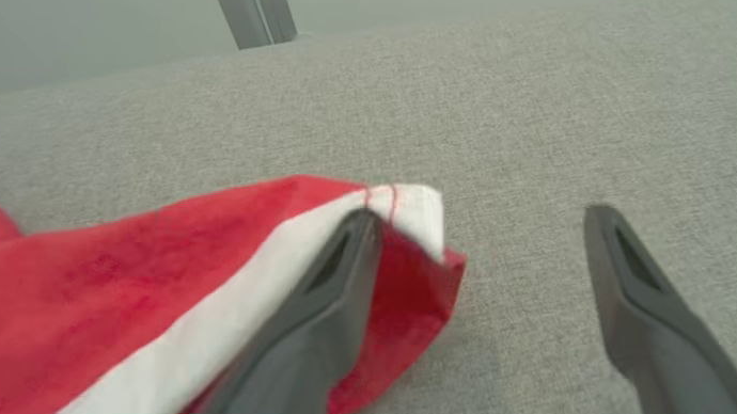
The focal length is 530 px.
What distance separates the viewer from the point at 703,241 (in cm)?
17.1

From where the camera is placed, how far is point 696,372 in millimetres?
65

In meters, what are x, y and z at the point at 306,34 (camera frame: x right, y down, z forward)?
(-0.074, -0.211, 0.657)

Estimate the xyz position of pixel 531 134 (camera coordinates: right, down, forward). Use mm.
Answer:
(74, -33, 231)

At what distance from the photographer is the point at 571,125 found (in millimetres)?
232

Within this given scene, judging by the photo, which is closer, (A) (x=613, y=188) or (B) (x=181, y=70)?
(A) (x=613, y=188)

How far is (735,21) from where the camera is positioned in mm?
291

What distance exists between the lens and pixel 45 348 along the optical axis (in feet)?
0.494

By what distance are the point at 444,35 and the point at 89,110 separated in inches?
8.40

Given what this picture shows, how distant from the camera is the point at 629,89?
246mm

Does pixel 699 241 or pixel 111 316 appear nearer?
pixel 111 316

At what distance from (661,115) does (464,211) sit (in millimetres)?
111

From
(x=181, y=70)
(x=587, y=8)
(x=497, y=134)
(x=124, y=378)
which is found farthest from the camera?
(x=181, y=70)

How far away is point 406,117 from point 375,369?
140mm

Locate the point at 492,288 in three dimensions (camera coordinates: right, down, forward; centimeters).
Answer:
(4.2, 2.8, 17.5)

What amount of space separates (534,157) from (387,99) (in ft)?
0.291

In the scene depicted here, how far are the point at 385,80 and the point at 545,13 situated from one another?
133 mm

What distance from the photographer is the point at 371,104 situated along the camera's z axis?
0.895 ft

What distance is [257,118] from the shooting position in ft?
0.922

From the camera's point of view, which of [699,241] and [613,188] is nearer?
[699,241]

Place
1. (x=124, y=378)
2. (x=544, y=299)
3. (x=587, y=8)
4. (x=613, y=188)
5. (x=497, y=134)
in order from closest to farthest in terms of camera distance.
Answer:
1. (x=124, y=378)
2. (x=544, y=299)
3. (x=613, y=188)
4. (x=497, y=134)
5. (x=587, y=8)

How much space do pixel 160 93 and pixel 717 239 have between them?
0.303 meters

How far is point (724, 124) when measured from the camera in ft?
0.702
